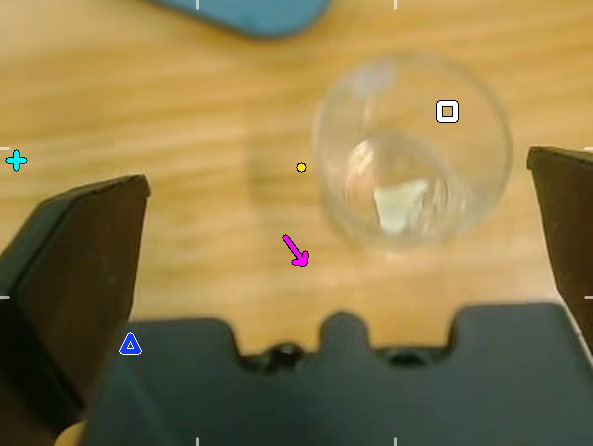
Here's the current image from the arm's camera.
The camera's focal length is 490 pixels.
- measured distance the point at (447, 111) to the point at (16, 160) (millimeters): 240
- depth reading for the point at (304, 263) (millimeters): 256
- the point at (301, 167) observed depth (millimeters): 265
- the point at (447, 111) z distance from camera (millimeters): 260
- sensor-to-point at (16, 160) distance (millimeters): 287
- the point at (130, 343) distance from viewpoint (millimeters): 59
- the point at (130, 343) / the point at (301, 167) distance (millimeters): 212
